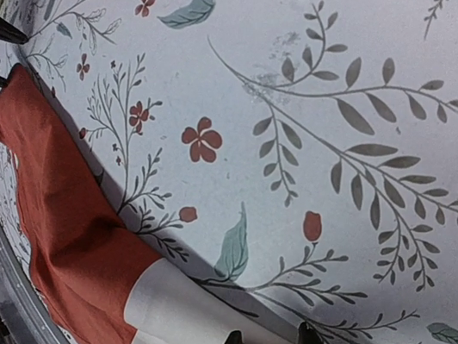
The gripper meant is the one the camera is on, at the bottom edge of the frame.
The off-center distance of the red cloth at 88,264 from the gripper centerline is 78 millimeters to the left.
